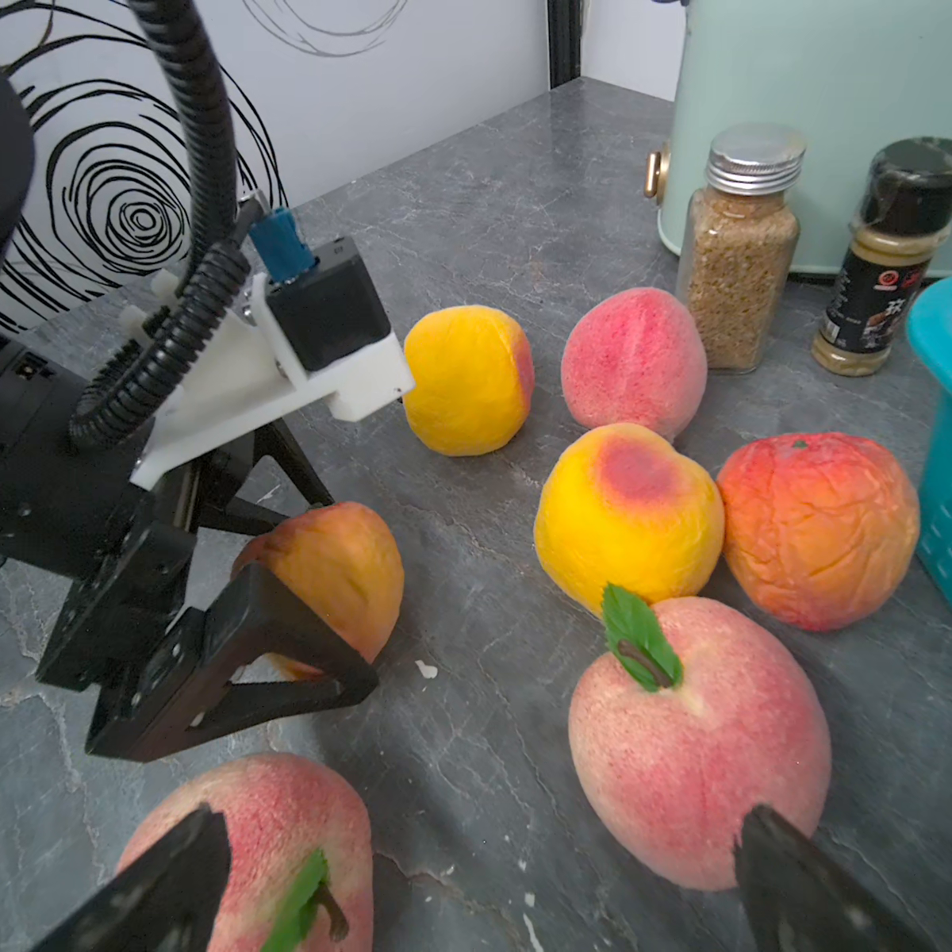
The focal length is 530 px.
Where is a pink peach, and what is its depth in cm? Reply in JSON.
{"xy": [633, 358], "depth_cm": 25.2}
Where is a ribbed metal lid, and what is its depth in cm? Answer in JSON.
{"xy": [760, 150], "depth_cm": 24.7}
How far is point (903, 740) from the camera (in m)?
0.200
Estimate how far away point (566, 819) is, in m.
0.200
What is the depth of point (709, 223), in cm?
26.8
